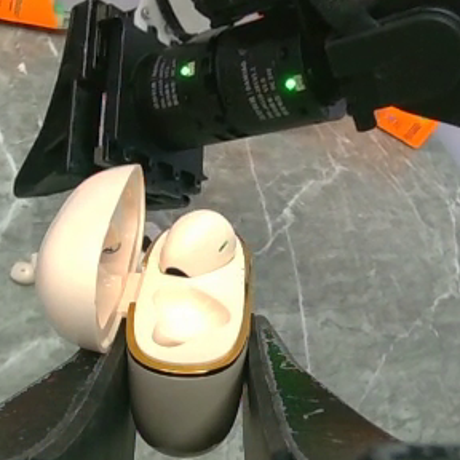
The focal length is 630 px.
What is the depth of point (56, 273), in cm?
10.7
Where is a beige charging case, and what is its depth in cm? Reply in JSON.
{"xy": [189, 323], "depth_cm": 11.7}
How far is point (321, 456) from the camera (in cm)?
6.9
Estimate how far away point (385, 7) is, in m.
0.25
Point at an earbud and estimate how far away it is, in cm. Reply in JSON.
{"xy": [200, 243], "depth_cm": 13.0}
